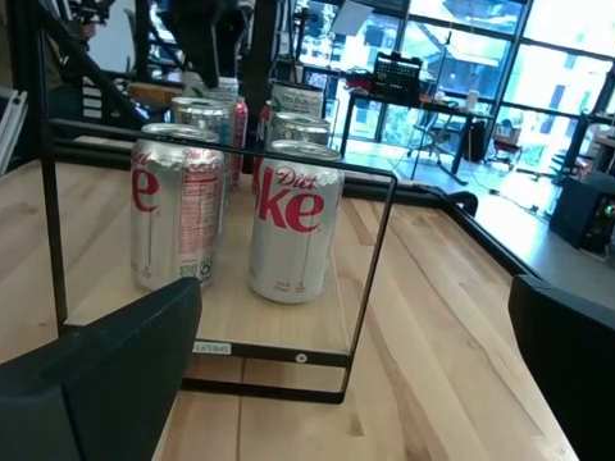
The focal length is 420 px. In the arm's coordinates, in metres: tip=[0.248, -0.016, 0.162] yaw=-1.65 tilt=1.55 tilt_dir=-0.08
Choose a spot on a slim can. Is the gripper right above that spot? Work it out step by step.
Slim can: pixel (176, 170)
Where the gripper would land: below the picture
Error right in the picture: about -0.107 m
Error up in the picture: about 0.180 m
Picture right, in the arm's axes = (cos(yaw), sin(yaw)) = (cos(-1.65), sin(-1.65)) = (-0.079, -0.997)
Picture up, in the arm's axes = (-sin(yaw), cos(yaw)) = (0.997, -0.079)
Move = error right * picture right + error up * picture up = -0.107 * (-0.079, -0.997) + 0.180 * (0.997, -0.079) = (0.188, 0.092) m
New position = tip + move = (0.248, -0.016) + (0.188, 0.092) = (0.436, 0.076) m
Distance to move = sqrt(0.188^2 + 0.092^2) = 0.209 m
Lined up (within 0.02 m)? 0.209 >= 0.02, so no
